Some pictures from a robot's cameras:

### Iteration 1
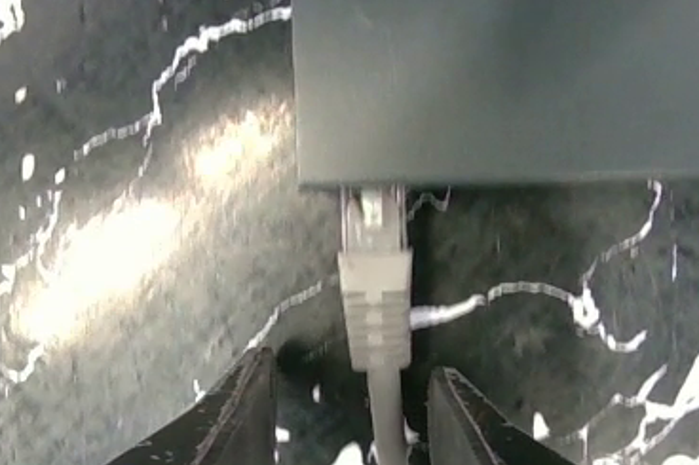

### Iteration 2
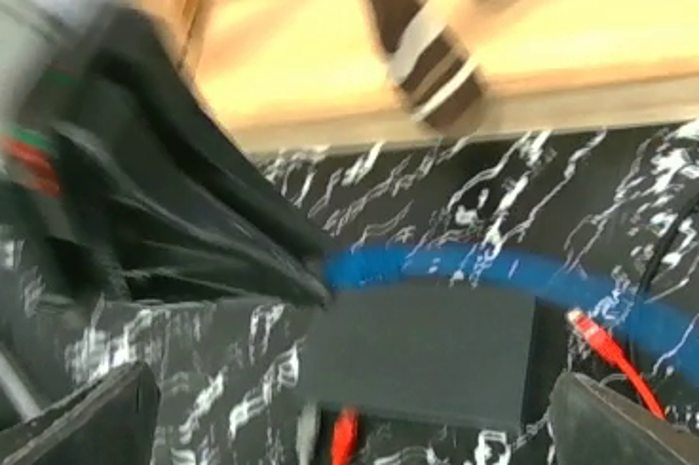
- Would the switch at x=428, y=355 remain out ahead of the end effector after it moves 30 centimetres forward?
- No
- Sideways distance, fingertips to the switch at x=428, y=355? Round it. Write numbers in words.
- Five centimetres to the right

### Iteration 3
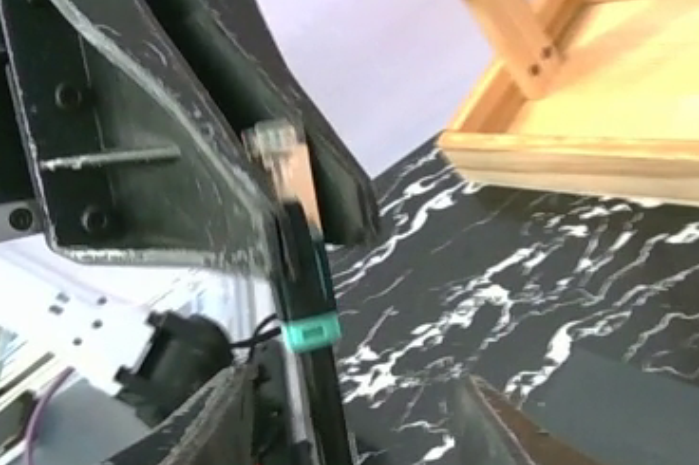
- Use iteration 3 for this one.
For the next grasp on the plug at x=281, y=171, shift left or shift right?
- Left
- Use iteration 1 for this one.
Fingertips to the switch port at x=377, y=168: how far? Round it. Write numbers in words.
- Five centimetres
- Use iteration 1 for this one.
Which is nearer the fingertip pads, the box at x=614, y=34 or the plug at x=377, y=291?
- The plug
